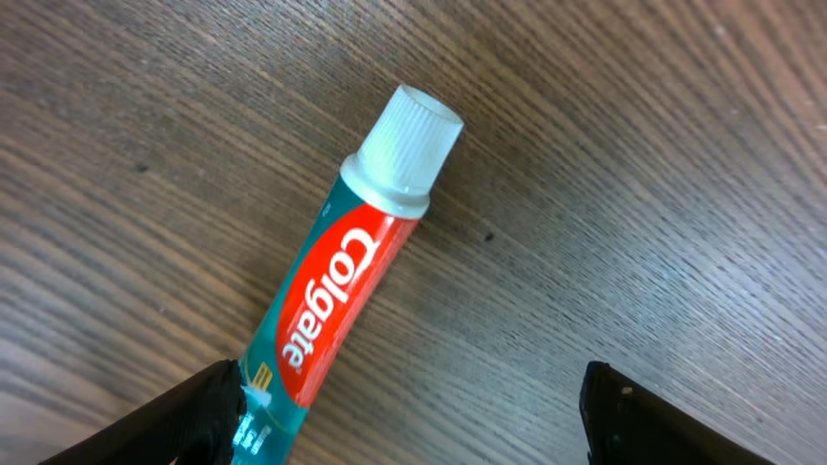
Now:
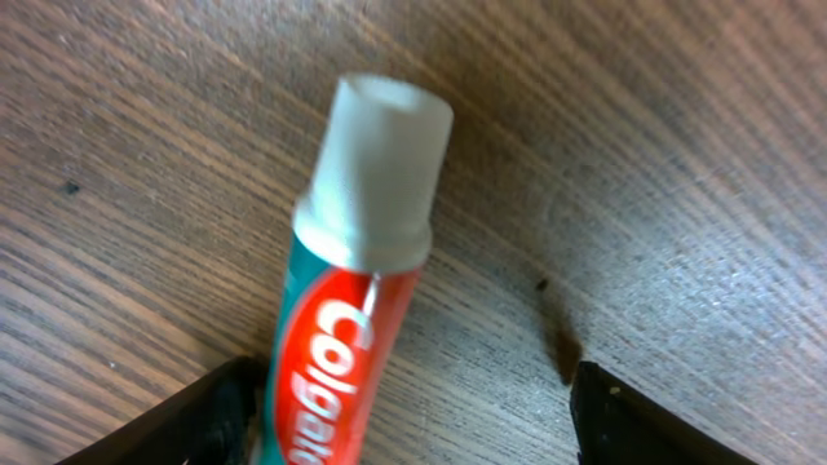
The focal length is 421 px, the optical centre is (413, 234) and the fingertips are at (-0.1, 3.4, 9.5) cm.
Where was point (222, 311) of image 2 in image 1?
[249, 263]
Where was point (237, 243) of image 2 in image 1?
[261, 208]
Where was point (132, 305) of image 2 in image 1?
[179, 259]
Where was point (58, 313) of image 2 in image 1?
[122, 267]
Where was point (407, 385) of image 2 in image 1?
[391, 322]
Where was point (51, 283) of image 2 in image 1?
[119, 242]
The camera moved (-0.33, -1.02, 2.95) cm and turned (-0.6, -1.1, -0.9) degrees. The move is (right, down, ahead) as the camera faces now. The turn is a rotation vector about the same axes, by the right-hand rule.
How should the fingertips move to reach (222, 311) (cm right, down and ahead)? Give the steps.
Same point in image 1: (249, 263)
Lens distortion: small
Without the rotation = (249, 263) rotated by (0.6, 1.1, 0.9) degrees = (258, 256)
Disparity in y = 256 - 311 = -55 px
Pixels from centre = 256 - 234 = 22 px
Depth = (focal length * move down - pixels from centre * move ahead) / disparity = (421 * (-1.02) - 22 * 2.95) / (-55) = (-429.42 - 64.9) / (-55) = -494.32 / (-55) = 9.0 cm
Right of the camera = (x - centre x) * depth / focal length = (222 - 413) * 9.0 / 421 = -4.1 cm
Down from the camera = (y - centre y) * depth / focal length = (311 - 234) * 9.0 / 421 = 1.6 cm
Offset = (right, down, depth) - fingertips = (-4.1, 1.6, 9.0) - (-0.1, 3.4, 9.5) = (-4.0, -1.8, -0.5) cm
Between the fingers? maybe
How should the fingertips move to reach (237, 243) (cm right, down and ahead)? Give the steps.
Same point in image 1: (261, 208)
Lens distortion: small
Without the rotation = (261, 208) rotated by (0.6, 1.1, 0.9) degrees = (270, 201)
Disparity in y = 201 - 243 = -42 px
Pixels from centre = 201 - 234 = -33 px
Depth = (focal length * move down - pixels from centre * move ahead) / disparity = (421 * (-1.02) - (-33) * 2.95) / (-42) = (-429.42 - (-97.35)) / (-42) = -332.07 / (-42) = 7.9 cm
Right of the camera = (x - centre x) * depth / focal length = (237 - 413) * 7.9 / 421 = -3.3 cm
Down from the camera = (y - centre y) * depth / focal length = (243 - 234) * 7.9 / 421 = 0.2 cm
Offset = (right, down, depth) - fingertips = (-3.3, 0.2, 7.9) - (-0.1, 3.4, 9.5) = (-3.2, -3.2, -1.6) cm
Between the fingers? no
